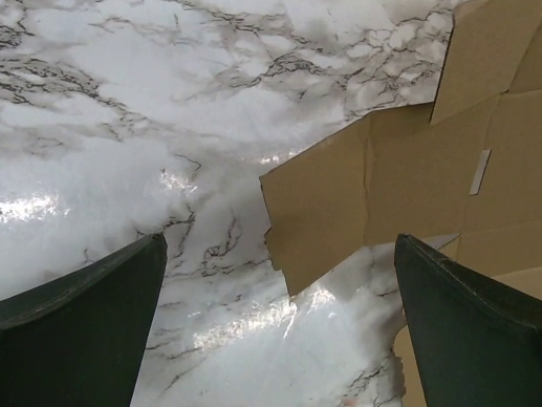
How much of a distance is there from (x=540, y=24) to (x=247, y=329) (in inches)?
7.59

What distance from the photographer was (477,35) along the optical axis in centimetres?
12.1

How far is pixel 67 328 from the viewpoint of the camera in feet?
0.296

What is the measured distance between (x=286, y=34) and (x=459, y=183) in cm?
14.5

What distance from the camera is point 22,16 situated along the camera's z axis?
194 millimetres

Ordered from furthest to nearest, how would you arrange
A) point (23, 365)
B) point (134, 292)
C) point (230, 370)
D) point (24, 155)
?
1. point (230, 370)
2. point (24, 155)
3. point (134, 292)
4. point (23, 365)

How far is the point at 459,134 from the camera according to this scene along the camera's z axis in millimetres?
168

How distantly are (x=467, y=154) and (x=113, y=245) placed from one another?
0.170m

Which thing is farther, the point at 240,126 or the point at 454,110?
the point at 240,126

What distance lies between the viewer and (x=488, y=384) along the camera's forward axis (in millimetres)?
77

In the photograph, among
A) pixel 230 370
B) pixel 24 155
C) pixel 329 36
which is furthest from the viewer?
pixel 329 36

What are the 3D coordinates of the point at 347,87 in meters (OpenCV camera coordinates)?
(0.053, -0.080, 0.278)

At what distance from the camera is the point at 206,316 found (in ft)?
0.721

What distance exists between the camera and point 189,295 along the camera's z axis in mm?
217

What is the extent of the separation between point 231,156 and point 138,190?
0.177 ft

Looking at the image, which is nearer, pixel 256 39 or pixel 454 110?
pixel 454 110

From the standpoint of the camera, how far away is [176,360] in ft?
0.693

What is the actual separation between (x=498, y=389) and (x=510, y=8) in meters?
0.108

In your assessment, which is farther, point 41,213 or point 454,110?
point 41,213

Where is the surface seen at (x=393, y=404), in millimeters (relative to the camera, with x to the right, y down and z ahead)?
(82, 134, 270)

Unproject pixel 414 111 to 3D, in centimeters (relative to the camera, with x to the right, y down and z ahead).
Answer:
(5.7, -3.7, 16.0)

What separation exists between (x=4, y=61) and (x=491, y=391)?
0.727ft

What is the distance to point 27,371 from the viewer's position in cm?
7.8
